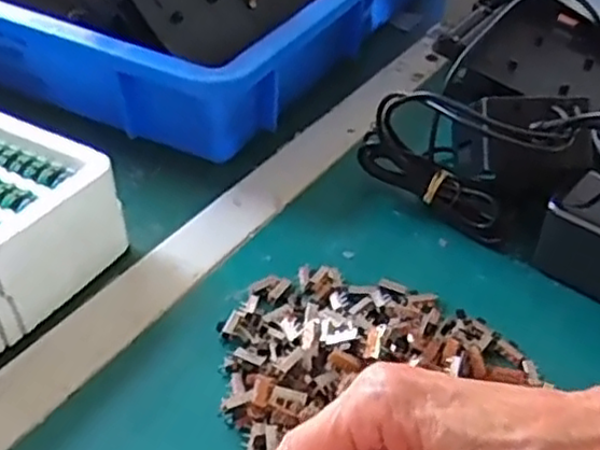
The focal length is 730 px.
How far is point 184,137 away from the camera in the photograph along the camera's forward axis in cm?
51.8

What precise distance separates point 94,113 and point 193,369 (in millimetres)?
254

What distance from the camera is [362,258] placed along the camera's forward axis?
17.28 inches

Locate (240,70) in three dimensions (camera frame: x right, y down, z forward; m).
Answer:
(-0.034, -0.097, 0.476)

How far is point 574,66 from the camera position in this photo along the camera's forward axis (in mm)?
548

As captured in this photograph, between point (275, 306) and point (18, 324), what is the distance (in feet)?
0.421

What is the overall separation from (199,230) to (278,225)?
0.157ft

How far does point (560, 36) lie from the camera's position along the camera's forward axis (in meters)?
0.557

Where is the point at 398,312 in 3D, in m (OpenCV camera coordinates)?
(0.054, 0.047, 0.386)

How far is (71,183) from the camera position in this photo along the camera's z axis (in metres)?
0.411

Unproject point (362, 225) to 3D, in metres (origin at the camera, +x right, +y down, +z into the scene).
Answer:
(0.042, 0.001, 0.466)

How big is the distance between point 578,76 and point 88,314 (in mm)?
390

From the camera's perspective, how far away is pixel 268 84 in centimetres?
51.9

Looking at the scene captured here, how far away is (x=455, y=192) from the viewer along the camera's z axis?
45.2cm

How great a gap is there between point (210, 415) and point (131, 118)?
24.8 centimetres

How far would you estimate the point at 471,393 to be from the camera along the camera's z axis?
0.805ft

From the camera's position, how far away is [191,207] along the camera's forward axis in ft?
1.615
